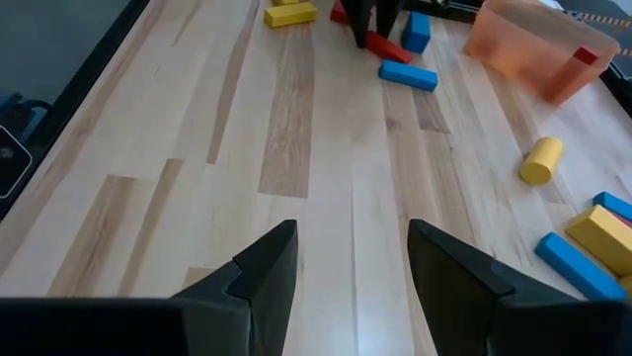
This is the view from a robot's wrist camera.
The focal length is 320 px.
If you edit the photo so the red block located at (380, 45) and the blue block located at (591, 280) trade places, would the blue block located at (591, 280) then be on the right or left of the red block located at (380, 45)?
left
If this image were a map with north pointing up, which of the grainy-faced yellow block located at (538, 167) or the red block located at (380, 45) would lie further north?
the red block
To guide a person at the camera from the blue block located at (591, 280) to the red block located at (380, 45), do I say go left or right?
left
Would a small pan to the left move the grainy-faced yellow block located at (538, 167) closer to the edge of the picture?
yes
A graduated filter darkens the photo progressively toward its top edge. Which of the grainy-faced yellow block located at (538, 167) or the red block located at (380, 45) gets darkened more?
the red block
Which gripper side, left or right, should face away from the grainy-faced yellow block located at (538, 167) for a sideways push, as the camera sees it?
left
